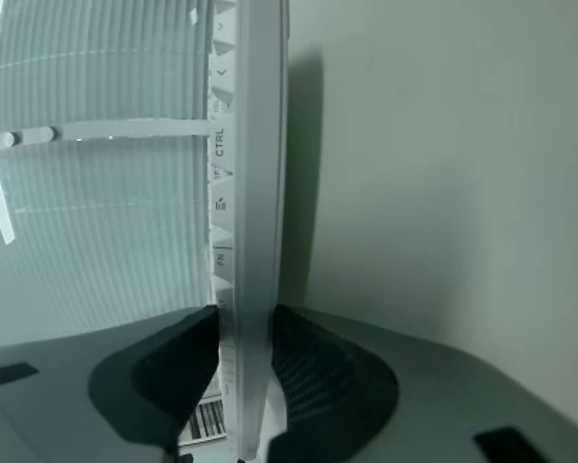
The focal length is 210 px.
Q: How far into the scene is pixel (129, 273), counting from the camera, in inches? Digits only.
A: 16.2
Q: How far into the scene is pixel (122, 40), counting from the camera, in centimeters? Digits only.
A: 22.0
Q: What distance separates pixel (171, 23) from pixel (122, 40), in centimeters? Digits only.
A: 9.9
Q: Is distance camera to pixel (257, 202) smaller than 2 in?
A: No.
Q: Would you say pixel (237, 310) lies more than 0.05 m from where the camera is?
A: Yes.
